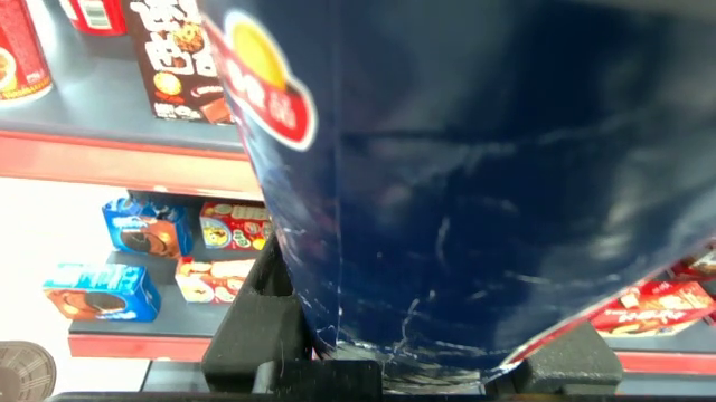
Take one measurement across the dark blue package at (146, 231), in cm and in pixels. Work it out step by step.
Physical span ≈ 9.7 cm
Edge pixels: (144, 253), (151, 202)
Span in the image = √((151 - 144)² + (253 - 202)²) = 51 px
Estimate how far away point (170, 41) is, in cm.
28.3
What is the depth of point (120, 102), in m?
0.34
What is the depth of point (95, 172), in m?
0.31
